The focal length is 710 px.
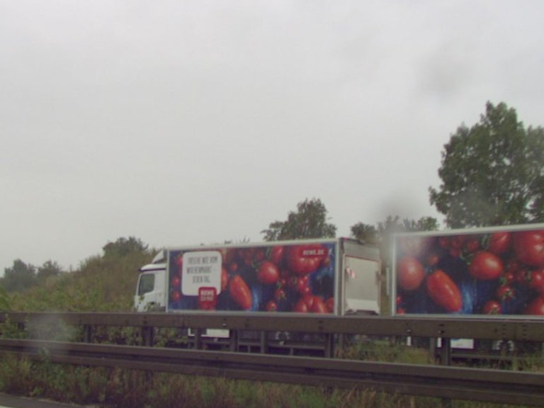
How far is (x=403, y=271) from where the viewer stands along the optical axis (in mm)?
21305

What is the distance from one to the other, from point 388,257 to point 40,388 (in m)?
13.2

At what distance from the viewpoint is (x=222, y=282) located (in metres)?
24.7

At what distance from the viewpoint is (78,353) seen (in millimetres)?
9610

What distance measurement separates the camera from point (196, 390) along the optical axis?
27.5ft

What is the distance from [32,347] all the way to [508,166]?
46821 mm

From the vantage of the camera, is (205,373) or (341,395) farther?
(205,373)

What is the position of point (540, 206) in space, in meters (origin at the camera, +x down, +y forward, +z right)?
(0.35, 50.84, 17.96)

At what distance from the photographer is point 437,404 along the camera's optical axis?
7.67 metres

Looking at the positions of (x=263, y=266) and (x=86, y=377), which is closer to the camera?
(x=86, y=377)

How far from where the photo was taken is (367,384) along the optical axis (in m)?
7.07

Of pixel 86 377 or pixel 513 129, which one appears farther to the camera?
pixel 513 129

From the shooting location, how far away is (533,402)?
6.29 metres

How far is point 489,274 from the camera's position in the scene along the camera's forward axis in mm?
19785

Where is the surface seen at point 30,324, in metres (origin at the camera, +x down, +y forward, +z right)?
(1.78, 10.33, -3.70)

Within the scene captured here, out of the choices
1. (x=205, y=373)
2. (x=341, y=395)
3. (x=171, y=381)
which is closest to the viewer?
(x=341, y=395)

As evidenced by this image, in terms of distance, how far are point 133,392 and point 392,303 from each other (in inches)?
520

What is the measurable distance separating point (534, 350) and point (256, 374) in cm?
354

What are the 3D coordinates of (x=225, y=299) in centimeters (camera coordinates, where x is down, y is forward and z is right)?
(326, 2459, -164)

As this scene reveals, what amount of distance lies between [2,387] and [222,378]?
151 inches

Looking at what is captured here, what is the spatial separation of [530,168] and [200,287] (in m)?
35.3

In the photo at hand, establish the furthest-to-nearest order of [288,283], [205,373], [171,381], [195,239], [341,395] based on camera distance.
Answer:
[195,239], [288,283], [171,381], [205,373], [341,395]

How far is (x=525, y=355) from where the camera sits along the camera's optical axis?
29.8 ft
